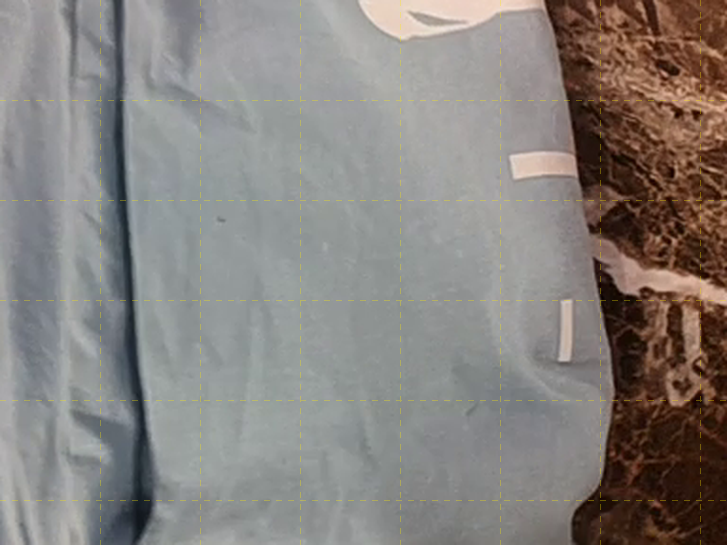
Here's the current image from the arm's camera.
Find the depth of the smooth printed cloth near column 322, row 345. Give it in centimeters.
14.8 centimetres
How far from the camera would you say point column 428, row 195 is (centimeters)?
13.7 centimetres
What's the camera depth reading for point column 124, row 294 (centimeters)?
17.0 centimetres
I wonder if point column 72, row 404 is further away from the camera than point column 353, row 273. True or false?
True
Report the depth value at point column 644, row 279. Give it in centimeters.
12.8 centimetres
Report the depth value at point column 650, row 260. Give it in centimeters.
12.8 centimetres
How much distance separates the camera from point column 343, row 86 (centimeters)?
14.7 centimetres
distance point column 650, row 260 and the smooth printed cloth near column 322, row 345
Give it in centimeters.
7.5 centimetres
